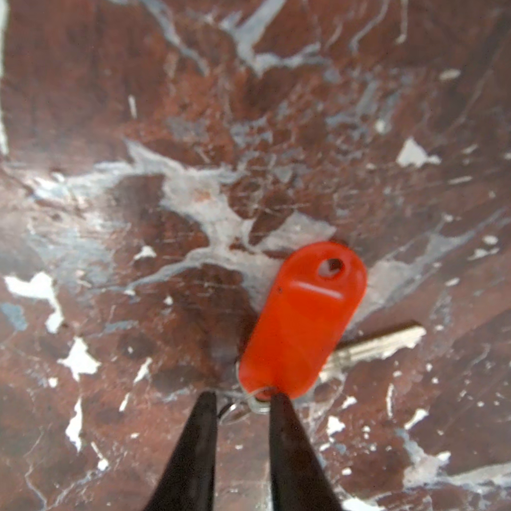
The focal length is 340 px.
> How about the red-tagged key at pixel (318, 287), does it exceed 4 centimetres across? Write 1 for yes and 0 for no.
0
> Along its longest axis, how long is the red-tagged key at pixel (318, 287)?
Best guess, 4.2 centimetres.
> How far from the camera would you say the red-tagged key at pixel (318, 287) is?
That's 7.9 centimetres.
